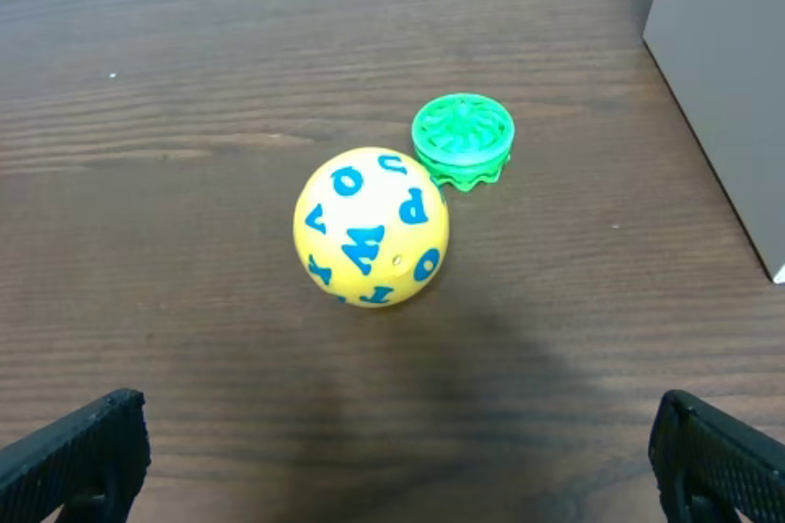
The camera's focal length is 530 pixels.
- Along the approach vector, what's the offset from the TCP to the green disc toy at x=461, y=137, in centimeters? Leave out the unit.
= 18.9
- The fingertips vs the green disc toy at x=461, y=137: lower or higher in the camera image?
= lower
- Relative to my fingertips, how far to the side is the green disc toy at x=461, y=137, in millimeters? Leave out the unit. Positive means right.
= +35
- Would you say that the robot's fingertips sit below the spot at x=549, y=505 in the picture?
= no
